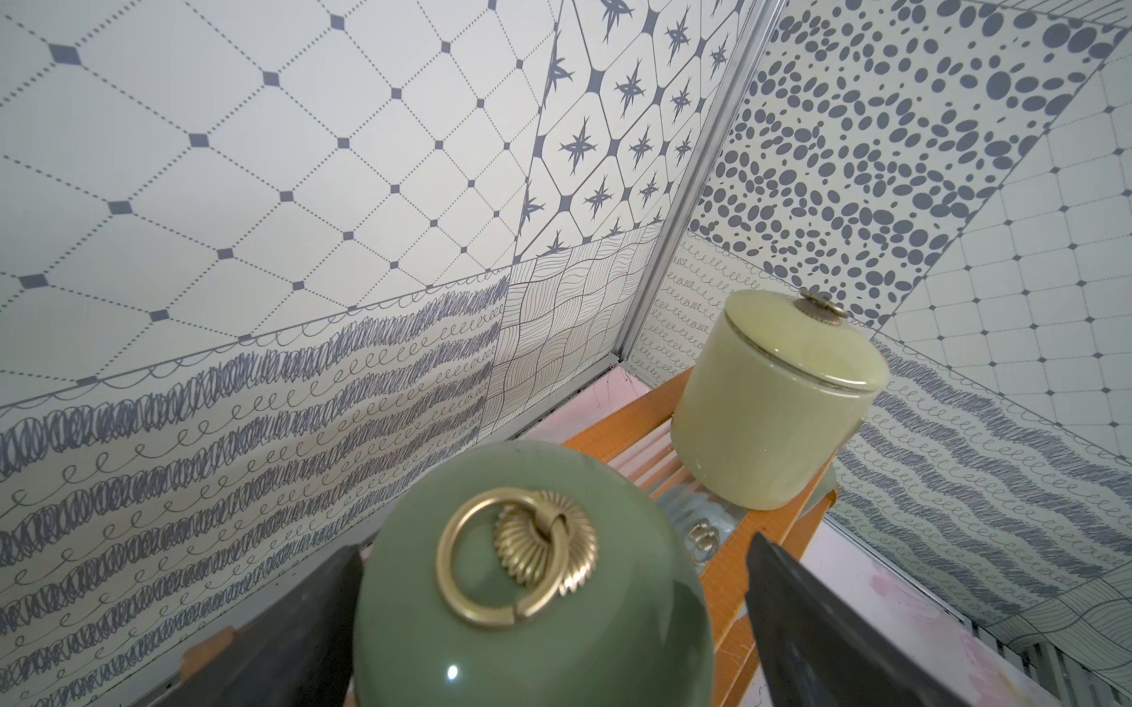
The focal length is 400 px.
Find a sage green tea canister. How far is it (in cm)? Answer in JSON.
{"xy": [787, 379], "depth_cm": 17.2}
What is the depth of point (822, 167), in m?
0.553
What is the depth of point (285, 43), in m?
0.193
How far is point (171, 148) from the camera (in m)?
0.182
